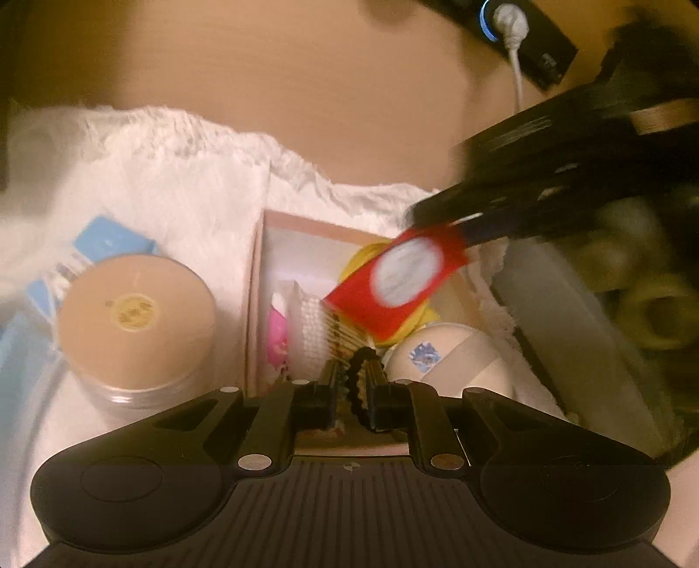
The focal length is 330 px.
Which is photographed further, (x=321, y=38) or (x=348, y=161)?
(x=348, y=161)

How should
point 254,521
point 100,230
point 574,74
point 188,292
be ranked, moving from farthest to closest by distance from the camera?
1. point 574,74
2. point 100,230
3. point 188,292
4. point 254,521

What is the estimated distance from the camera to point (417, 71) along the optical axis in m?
0.300

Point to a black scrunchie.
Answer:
(355,372)

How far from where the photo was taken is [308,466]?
2.41 inches

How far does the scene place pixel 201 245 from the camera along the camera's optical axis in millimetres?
288

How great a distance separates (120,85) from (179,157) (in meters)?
0.115

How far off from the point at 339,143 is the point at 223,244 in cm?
17.5

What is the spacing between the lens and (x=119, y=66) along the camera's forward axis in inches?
8.30

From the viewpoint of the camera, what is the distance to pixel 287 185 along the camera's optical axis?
13.77 inches

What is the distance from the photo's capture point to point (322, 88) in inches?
11.76

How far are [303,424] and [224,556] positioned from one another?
6.1 cm

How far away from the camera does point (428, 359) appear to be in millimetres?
235

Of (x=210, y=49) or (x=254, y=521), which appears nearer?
(x=254, y=521)

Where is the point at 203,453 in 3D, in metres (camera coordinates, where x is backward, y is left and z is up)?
(-0.061, 0.031, -0.034)

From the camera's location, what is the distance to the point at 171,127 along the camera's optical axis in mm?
262

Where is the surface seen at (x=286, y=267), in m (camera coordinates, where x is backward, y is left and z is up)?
(-0.330, 0.063, 0.028)

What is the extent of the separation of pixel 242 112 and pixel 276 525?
0.356 meters
